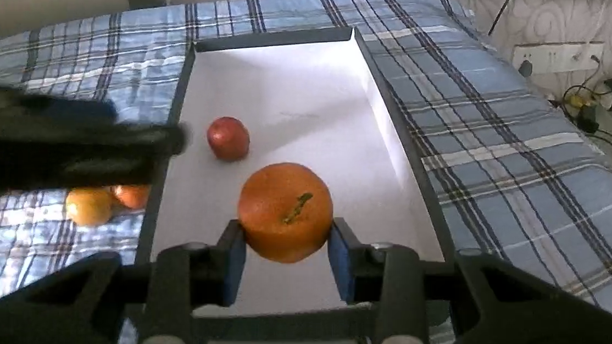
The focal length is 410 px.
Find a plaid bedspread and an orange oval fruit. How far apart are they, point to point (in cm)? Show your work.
Plaid bedspread: at (526, 191), depth ~ 27.4 cm
Orange oval fruit: at (284, 204), depth ~ 13.7 cm
Difference in the image plane ~ 18.8 cm
Depth difference = 27.4 - 13.7 = 13.7 cm
Total distance = sqrt(difference in the image plane**2 + depth difference**2) = sqrt(18.8**2 + 13.7**2) = 23.3 cm
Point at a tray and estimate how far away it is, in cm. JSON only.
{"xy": [309, 94], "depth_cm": 38.8}
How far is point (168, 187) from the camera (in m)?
0.281
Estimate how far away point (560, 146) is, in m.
0.308
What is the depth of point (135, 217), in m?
0.290
